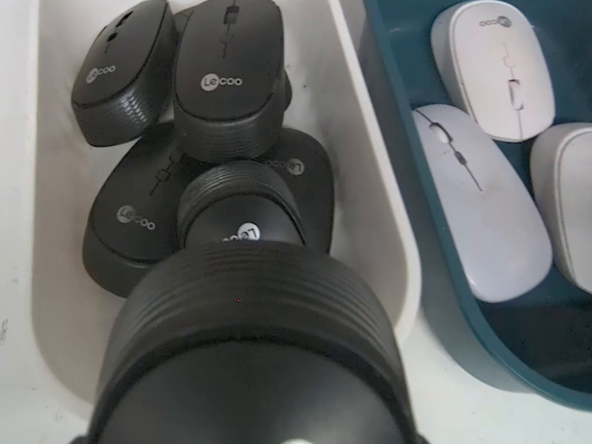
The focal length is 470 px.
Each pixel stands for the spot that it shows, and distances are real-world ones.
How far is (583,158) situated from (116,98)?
0.253m

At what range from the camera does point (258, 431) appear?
7.0 cm

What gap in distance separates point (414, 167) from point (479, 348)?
75mm

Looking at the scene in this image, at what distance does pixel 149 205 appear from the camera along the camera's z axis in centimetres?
23.0

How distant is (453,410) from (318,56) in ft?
0.620

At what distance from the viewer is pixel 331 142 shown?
0.264 m

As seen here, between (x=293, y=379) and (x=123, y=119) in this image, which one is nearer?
(x=293, y=379)

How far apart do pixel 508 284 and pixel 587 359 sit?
5.4cm

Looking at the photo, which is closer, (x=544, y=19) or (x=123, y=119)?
(x=123, y=119)

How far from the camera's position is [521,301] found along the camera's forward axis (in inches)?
10.60

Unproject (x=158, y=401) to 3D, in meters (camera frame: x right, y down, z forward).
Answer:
(-0.021, 0.025, 0.070)

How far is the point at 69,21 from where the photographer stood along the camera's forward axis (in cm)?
25.7

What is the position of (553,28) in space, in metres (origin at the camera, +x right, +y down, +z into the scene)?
(0.169, -0.122, 0.329)

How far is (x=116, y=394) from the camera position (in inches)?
2.81

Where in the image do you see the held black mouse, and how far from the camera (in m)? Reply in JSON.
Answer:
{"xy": [250, 360], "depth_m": 0.072}

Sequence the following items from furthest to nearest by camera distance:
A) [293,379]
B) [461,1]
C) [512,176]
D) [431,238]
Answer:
1. [461,1]
2. [512,176]
3. [431,238]
4. [293,379]

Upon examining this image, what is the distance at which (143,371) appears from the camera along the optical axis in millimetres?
71

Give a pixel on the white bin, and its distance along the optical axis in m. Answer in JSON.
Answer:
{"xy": [41, 85], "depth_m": 0.214}

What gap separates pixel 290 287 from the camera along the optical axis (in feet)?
0.266
